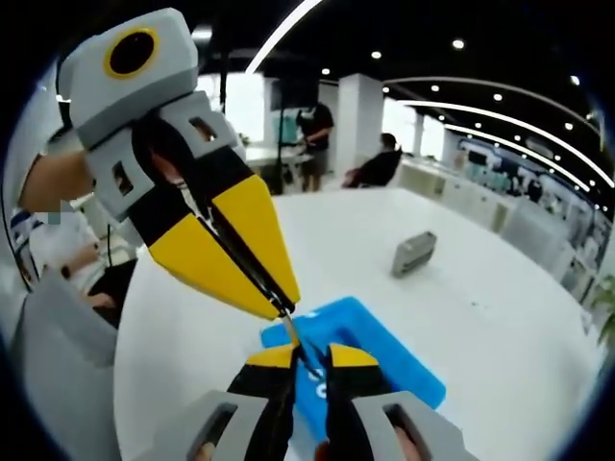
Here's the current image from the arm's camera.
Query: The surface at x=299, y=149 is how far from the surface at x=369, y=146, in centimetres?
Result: 207.6
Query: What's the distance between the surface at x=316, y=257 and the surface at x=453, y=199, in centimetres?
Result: 243.0
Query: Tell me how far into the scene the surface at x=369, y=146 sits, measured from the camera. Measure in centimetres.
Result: 352.7
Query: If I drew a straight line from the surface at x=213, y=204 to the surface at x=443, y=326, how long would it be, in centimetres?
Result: 34.1
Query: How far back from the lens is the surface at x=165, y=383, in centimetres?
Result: 15.3
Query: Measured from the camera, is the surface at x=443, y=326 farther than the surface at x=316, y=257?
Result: Nope.
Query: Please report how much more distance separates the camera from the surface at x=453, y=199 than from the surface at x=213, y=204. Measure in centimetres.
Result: 193.5
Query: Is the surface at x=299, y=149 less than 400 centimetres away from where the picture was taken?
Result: Yep.
